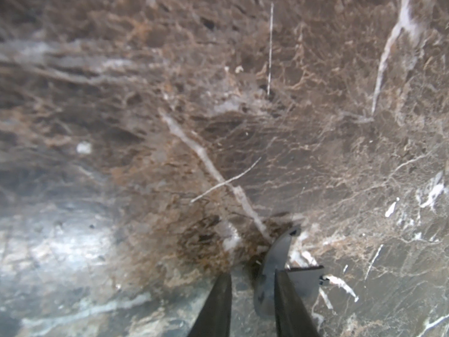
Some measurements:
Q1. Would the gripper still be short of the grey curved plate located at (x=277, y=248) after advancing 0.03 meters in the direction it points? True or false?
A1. false

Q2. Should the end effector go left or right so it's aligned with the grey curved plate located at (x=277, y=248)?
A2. right

